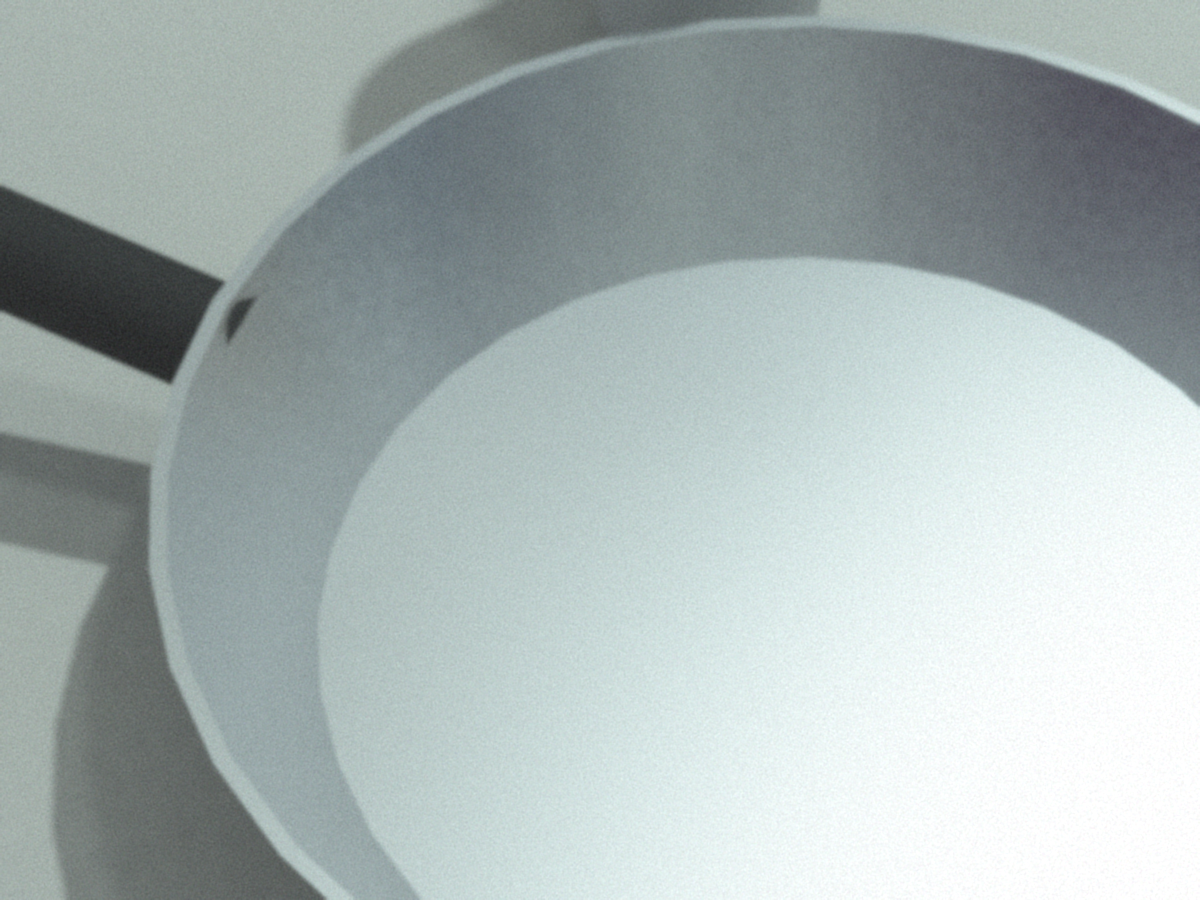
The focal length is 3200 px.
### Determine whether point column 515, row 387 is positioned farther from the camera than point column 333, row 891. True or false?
true

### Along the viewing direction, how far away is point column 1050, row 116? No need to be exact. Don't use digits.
six hundred twenty-eight millimetres

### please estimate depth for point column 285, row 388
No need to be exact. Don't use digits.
five hundred ninety-one millimetres

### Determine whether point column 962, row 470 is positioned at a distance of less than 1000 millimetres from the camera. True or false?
true

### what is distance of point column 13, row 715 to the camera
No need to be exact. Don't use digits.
five hundred seventy-six millimetres

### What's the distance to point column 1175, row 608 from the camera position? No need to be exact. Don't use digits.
five hundred ninety-one millimetres

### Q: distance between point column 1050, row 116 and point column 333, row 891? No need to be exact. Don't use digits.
two hundred twenty-six millimetres

